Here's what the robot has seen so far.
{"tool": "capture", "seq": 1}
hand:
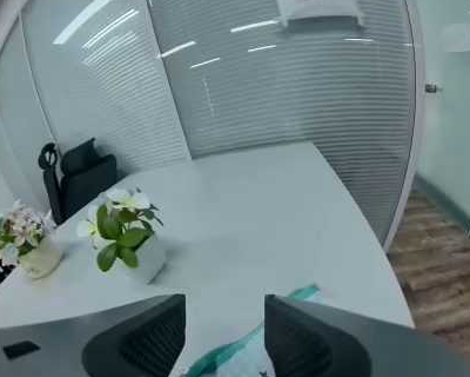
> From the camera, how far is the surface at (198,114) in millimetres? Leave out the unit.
793
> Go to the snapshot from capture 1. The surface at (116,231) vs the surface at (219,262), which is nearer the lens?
surface at (116,231)
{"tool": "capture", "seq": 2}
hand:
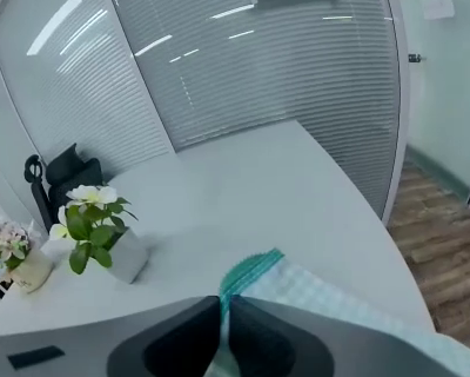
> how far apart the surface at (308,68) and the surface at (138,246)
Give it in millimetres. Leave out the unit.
813
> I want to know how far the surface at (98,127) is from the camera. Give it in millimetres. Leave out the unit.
793
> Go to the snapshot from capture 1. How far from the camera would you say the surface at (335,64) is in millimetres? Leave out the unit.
605
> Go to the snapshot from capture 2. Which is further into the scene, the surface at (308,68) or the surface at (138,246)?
surface at (308,68)
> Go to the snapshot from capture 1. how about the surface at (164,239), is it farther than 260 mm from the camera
Yes.
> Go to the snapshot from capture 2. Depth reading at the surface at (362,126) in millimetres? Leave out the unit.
708
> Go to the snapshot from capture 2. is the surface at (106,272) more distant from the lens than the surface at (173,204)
No.
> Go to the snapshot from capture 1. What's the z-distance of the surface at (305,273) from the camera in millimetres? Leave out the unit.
214
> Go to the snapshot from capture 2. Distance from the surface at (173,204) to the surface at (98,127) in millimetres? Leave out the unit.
794
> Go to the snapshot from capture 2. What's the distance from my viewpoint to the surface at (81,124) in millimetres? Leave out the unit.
783
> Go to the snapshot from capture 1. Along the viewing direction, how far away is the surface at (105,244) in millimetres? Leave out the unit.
194
